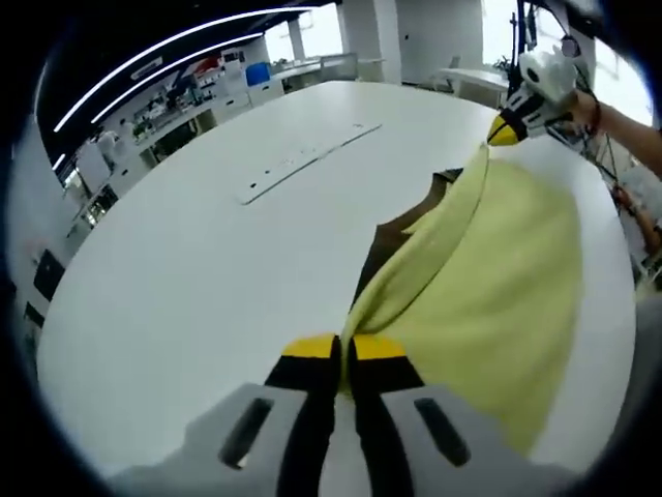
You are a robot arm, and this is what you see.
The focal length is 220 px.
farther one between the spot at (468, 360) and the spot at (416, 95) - The spot at (416, 95)
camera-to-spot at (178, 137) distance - 76.2 inches
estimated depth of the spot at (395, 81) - 124.5 inches
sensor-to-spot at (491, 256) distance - 6.3 inches
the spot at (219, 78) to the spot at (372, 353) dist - 99.5 inches
